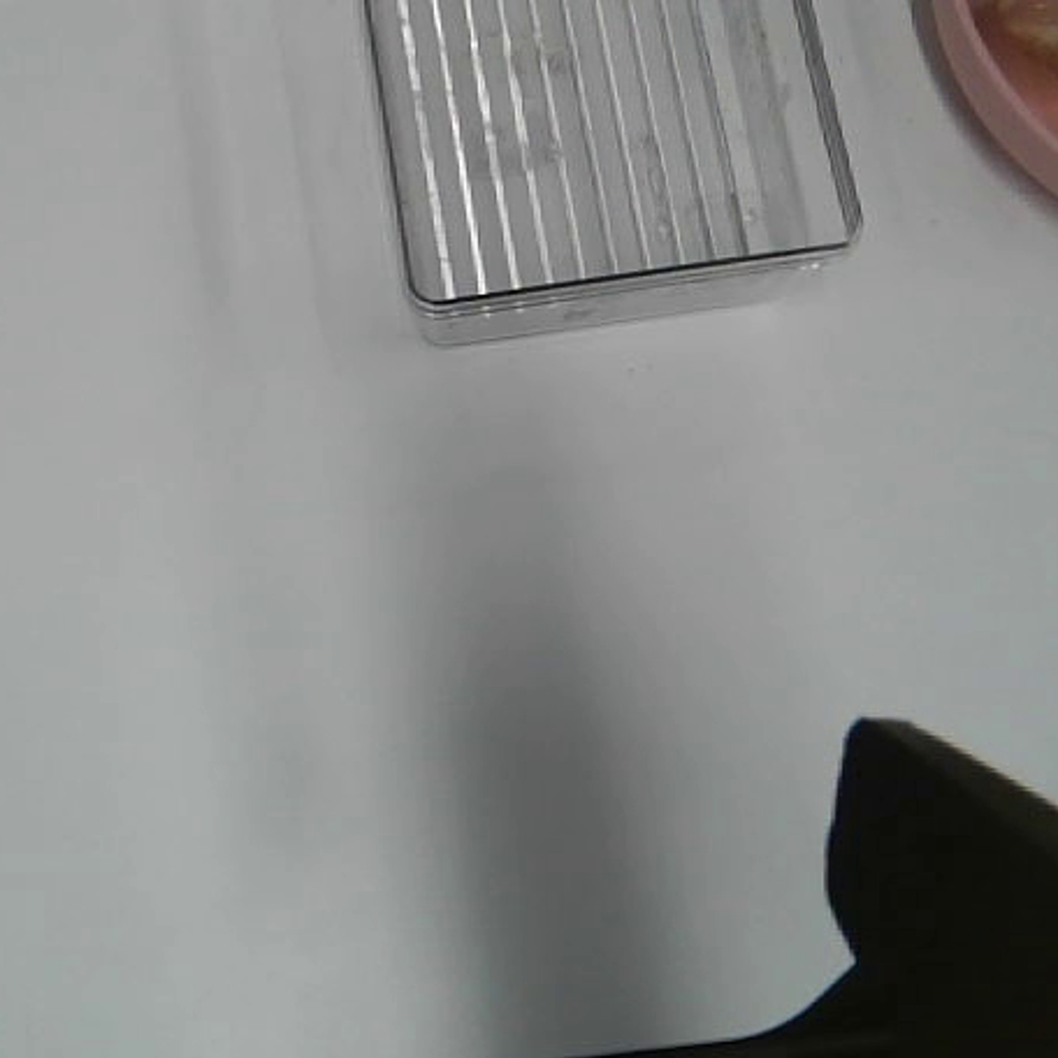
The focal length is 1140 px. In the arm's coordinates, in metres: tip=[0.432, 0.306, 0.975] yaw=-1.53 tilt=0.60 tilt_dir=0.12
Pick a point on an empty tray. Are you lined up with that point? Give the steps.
Empty tray: pixel (613, 163)
Where the gripper would land if lowered vertically: (393, 787)
Gap right in the image ~ 0.075 m
Gap up in the image ~ 0.211 m
Image right, in the arm's axes = (cos(yaw), sin(yaw)) = (cos(-1.53), sin(-1.53)) = (0.041, -0.999)
Image up, in the arm's axes = (-sin(yaw), cos(yaw)) = (0.999, 0.041)
Move = gap right * image right + gap up * image up = 0.075 * (0.041, -0.999) + 0.211 * (0.999, 0.041) = (0.214, -0.066) m
Target = tip + move = (0.432, 0.306) + (0.214, -0.066) = (0.646, 0.240) m
Length of the move = sqrt(0.214**2 + (-0.066)**2) = 0.224 m
Lined up (within 0.02 m)? 0.224 >= 0.02, so no
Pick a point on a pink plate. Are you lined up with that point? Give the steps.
Pink plate: pixel (1028, 96)
Where the gripper would land if lowered vertically: (393, 787)
Gap right in the image ~ 0.212 m
Gap up in the image ~ 0.230 m
Image right, in the arm's axes = (cos(yaw), sin(yaw)) = (cos(-1.53), sin(-1.53)) = (0.041, -0.999)
Image up, in the arm's axes = (-sin(yaw), cos(yaw)) = (0.999, 0.041)
Move = gap right * image right + gap up * image up = 0.212 * (0.041, -0.999) + 0.230 * (0.999, 0.041) = (0.238, -0.202) m
Target = tip + move = (0.432, 0.306) + (0.238, -0.202) = (0.670, 0.104) m
Length of the move = sqrt(0.238**2 + (-0.202)**2) = 0.312 m
Lined up (within 0.02 m)? 0.312 >= 0.02, so no
